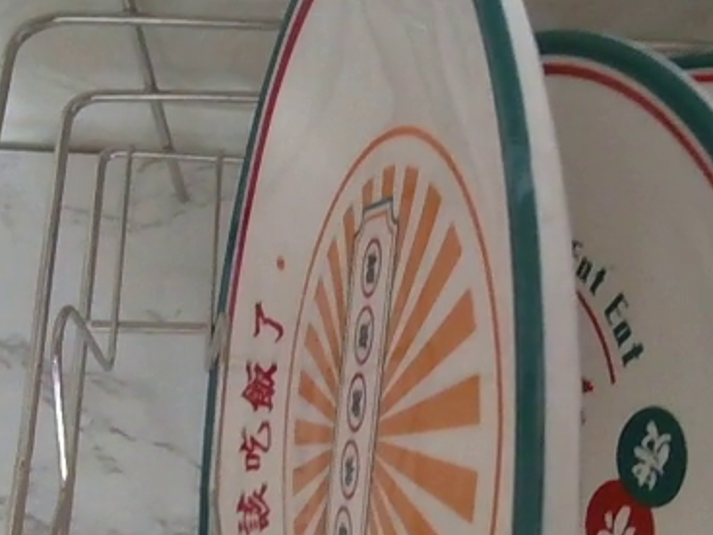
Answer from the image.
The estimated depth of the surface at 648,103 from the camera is 12 cm.
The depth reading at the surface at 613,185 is 13 cm.
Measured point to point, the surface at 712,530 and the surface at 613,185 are 6 cm apart.
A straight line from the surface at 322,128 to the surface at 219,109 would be 9 cm long.
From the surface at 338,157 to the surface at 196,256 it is 12 cm.
